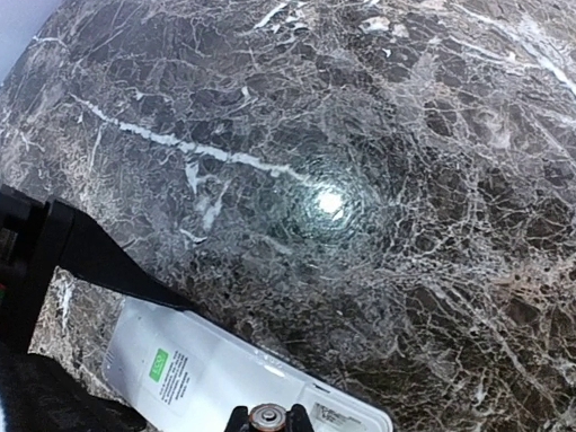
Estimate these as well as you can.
Q1. What's the depth to the spot at 311,281?
a: 0.094 m
b: 0.161 m
A1. b

Q2. Please determine how far apart the spot at 433,331 and the spot at 36,45 are.
a: 0.185 m
b: 0.556 m
c: 0.321 m
A2. b

Q3. Distance of the spot at 433,331 from the lens?
a: 0.134 m
b: 0.220 m
c: 0.361 m
d: 0.082 m
A3. a

Q4. Which is nearest the camera out of the spot at 21,336 and the spot at 324,12?
a: the spot at 21,336
b: the spot at 324,12
A4. a

Q5. Which is nearest the camera out of the spot at 36,45 and the spot at 117,12?
a: the spot at 117,12
b: the spot at 36,45
A5. a

Q6. From this vantage point, how far off is the spot at 543,146?
a: 0.071 m
b: 0.136 m
A6. b

